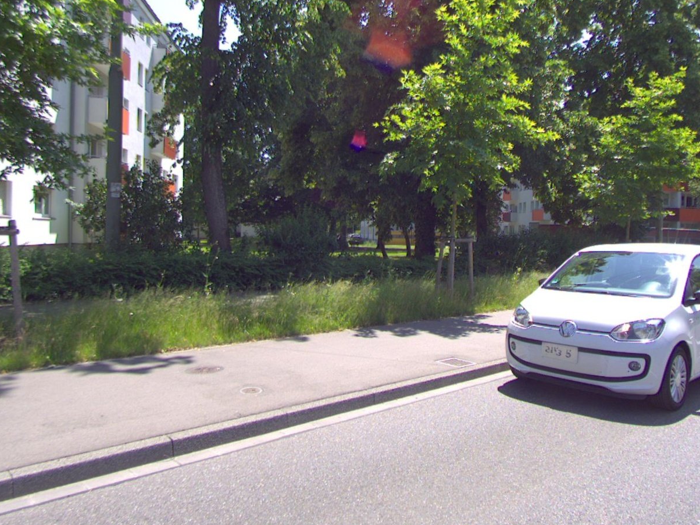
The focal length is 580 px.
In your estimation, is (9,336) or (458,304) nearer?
(9,336)

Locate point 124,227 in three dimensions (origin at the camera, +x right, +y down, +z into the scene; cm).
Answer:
(-518, -77, 1303)

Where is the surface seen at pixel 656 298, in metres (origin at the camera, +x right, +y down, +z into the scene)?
(2.88, 0.32, 5.59)

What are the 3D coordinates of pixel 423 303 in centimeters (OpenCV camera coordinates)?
(125, 67, 998)

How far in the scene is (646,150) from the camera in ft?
54.3

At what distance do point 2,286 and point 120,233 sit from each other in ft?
12.6

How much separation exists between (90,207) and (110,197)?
0.99 m

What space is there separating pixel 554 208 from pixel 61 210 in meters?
26.0

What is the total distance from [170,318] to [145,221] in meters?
6.29

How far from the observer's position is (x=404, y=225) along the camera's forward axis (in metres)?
29.4

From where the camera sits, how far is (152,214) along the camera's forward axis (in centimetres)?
1293

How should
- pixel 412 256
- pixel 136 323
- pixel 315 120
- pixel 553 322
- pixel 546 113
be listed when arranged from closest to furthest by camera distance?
1. pixel 553 322
2. pixel 136 323
3. pixel 412 256
4. pixel 546 113
5. pixel 315 120

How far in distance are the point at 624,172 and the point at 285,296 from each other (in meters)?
12.6

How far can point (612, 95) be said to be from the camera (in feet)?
95.6

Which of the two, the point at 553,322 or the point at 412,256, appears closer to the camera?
the point at 553,322

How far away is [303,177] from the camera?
24830mm

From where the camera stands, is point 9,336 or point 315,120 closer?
point 9,336

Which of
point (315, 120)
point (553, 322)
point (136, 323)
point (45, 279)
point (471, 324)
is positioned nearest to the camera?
point (553, 322)

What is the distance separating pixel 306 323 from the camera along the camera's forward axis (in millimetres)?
8112

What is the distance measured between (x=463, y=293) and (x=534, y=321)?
20.7 ft

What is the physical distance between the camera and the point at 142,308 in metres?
7.50

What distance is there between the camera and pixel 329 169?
19.6m

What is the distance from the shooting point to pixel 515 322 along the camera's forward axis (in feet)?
20.1
